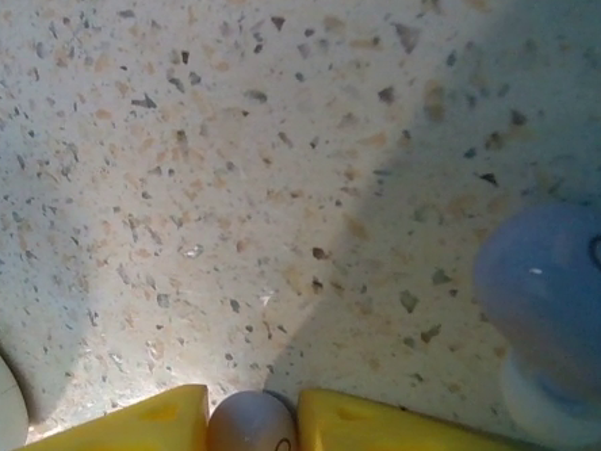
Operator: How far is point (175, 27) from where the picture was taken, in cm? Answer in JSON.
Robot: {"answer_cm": 7.7}
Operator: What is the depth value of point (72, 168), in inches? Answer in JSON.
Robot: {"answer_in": 4.0}
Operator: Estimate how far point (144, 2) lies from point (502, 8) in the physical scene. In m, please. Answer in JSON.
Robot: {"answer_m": 0.051}
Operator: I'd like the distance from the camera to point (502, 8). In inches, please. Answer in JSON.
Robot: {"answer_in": 2.2}
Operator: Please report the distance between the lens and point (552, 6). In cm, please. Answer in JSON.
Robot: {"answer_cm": 5.5}
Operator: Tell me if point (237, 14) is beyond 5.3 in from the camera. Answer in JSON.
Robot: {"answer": false}
